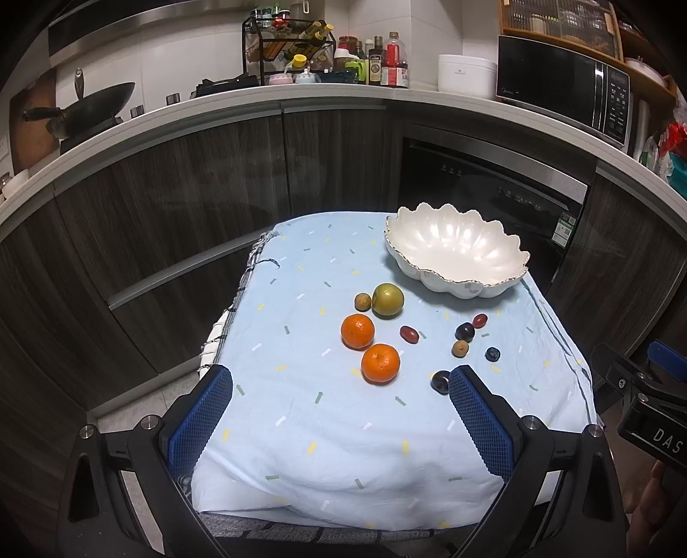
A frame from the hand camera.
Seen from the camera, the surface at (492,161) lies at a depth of 53 cm.
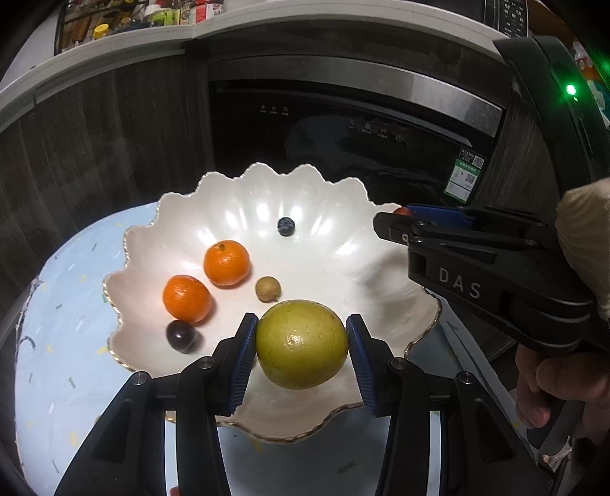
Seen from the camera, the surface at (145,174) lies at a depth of 44 cm.
